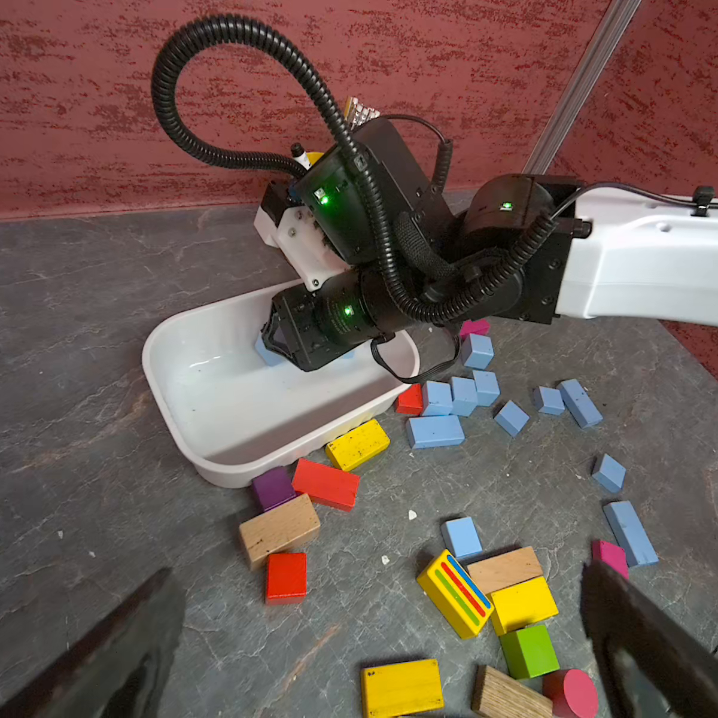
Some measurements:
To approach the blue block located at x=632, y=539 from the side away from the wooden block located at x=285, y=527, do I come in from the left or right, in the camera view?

right

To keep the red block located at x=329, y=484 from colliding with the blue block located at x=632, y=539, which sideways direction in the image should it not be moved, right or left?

right

